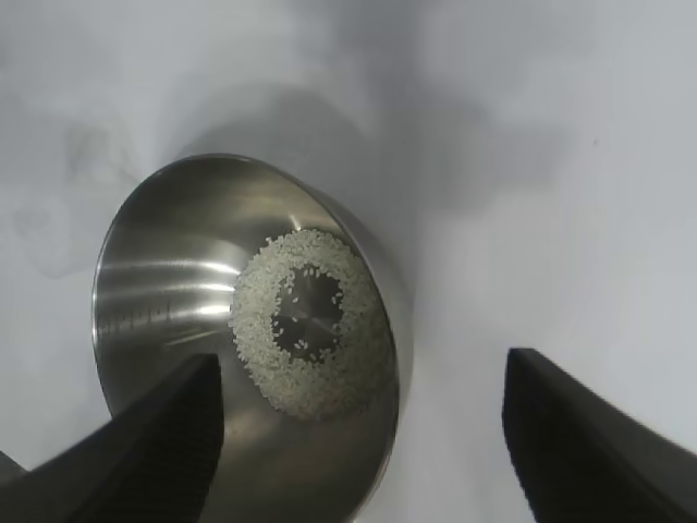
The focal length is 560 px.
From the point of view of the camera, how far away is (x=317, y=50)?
12.65 inches

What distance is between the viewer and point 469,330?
0.288 meters

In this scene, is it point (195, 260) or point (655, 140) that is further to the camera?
point (195, 260)

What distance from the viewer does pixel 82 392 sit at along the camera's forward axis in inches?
15.85

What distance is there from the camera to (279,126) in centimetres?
33.2

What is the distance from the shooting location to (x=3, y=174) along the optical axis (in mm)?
433

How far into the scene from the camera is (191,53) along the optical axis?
35.8cm

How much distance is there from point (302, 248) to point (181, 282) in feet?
0.236

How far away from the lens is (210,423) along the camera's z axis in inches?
4.41

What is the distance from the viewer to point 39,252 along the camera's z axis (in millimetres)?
418

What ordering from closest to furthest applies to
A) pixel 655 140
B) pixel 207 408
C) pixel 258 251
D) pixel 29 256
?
pixel 207 408, pixel 655 140, pixel 258 251, pixel 29 256

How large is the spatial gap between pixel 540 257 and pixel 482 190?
0.044 meters

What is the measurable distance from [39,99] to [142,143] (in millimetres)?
106

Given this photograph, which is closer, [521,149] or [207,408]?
[207,408]

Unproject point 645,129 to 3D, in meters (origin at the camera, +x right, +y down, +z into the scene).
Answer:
(0.132, -0.054, 0.255)

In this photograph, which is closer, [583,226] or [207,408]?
[207,408]

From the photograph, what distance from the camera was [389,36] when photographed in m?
0.303

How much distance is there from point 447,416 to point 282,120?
7.52 inches

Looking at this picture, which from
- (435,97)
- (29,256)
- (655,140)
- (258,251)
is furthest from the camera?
(29,256)

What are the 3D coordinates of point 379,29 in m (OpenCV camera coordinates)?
(0.015, -0.119, 0.306)

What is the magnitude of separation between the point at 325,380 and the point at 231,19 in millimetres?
226

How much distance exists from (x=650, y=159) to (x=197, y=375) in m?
0.229

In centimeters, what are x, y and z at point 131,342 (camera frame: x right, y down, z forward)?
(-11.9, 5.1, 30.5)
